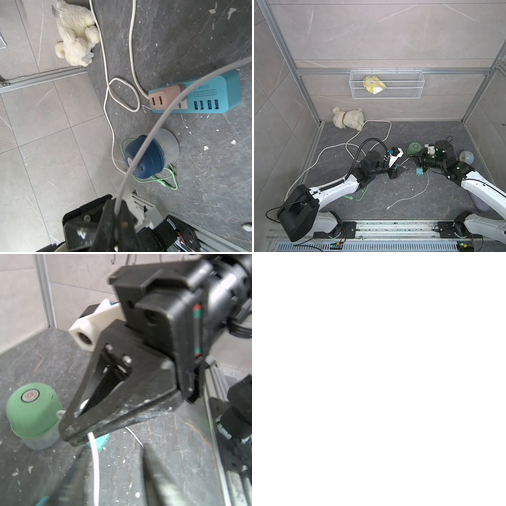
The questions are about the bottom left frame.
> How far are the pincers' tips from the mint green grinder seen at column 31, row 411? Answer in cm. Tell me briefly.
Approximately 19.2 centimeters.
